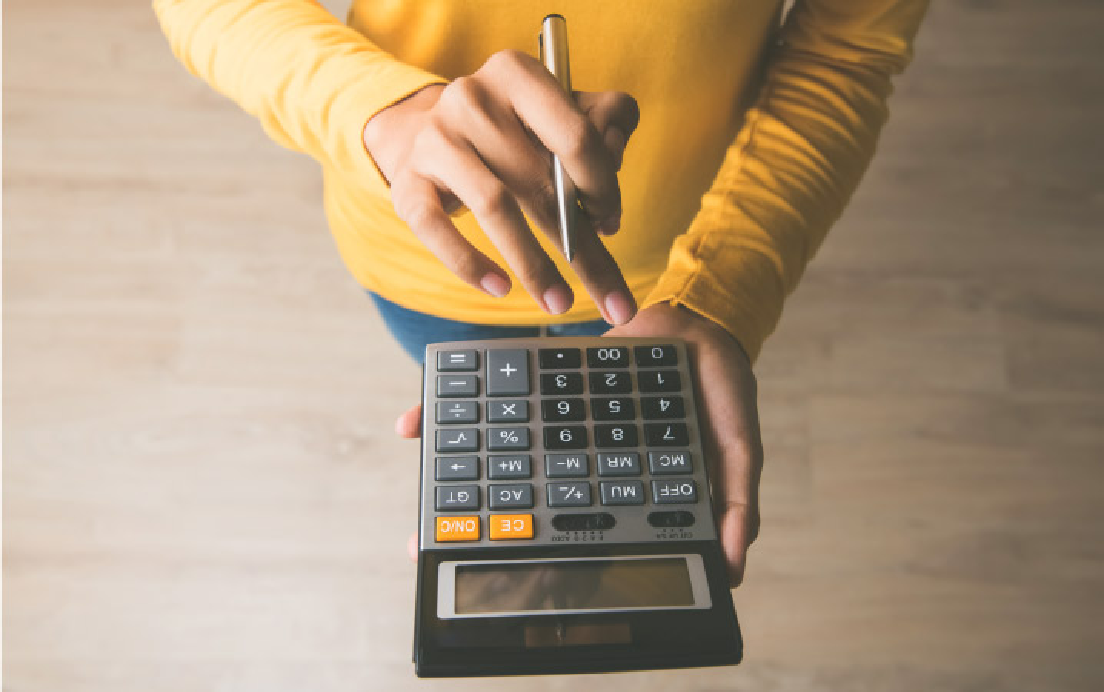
What depth would a depth sensor at the camera report for the calculator keypad at pixel (563,445) (centimetres)?
62.9 cm
What depth would a depth sensor at the camera report for the calculator at pixel (568,512) (centimetres)?
60.5 cm
What depth would a depth sensor at the camera report for the pen barrel at pixel (558,174) (centimetres)?
53.5 cm
